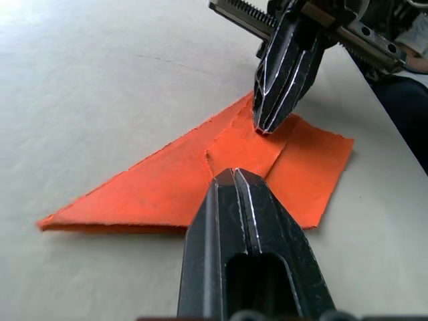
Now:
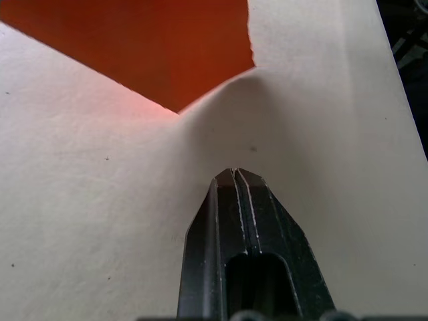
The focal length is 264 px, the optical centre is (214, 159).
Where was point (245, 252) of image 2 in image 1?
on the gripper
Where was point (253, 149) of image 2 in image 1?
hidden
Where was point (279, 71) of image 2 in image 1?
hidden
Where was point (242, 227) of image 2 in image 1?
on the gripper
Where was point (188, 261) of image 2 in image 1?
on the gripper
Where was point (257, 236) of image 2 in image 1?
on the gripper
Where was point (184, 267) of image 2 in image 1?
on the gripper
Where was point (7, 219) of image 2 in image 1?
out of view
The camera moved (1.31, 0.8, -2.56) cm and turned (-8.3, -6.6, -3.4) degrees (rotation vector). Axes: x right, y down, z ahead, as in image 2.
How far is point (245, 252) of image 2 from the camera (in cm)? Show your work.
Same point in image 1: it moves with the camera, so can't triangulate
Depth by eye ≈ 5.9 cm
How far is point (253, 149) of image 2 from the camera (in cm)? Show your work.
Same point in image 1: hidden, so can't triangulate
Depth by eye ≈ 14.3 cm
